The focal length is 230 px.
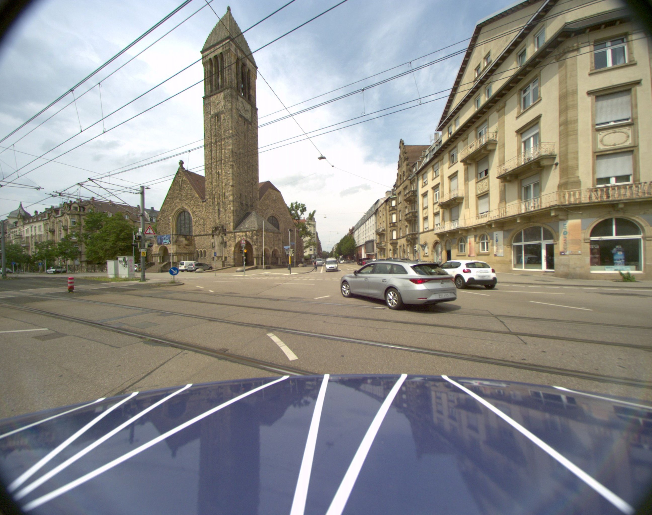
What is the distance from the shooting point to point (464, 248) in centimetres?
2588

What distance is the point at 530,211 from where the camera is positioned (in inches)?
635

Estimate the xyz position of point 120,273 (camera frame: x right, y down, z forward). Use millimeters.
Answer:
(-19374, 1233, 21450)

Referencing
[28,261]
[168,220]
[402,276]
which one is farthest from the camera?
[28,261]

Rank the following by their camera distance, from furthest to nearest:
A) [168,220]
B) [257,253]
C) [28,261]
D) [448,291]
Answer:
[28,261] > [168,220] > [257,253] > [448,291]

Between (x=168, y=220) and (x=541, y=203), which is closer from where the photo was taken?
(x=541, y=203)

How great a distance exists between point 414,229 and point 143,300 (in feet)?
128

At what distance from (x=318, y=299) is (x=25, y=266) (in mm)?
99557

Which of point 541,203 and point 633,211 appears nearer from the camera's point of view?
point 633,211

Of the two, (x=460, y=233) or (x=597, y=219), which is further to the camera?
(x=460, y=233)

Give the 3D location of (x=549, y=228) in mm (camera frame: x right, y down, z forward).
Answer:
(15271, -2132, 15741)

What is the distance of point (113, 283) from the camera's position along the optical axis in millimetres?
17945

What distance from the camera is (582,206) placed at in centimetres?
1393

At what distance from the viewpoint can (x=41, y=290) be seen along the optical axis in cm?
1441

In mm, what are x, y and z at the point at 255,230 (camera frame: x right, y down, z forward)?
(-12037, -4965, 38416)

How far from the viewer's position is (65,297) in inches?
444

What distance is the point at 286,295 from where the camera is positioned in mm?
10754

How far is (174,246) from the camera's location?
137 feet

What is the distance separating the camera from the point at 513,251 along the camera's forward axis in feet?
62.7

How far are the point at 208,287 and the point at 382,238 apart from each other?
5137 cm

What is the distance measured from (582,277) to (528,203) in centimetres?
573

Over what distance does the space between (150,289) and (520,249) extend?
28.4 m

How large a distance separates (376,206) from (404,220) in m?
26.5
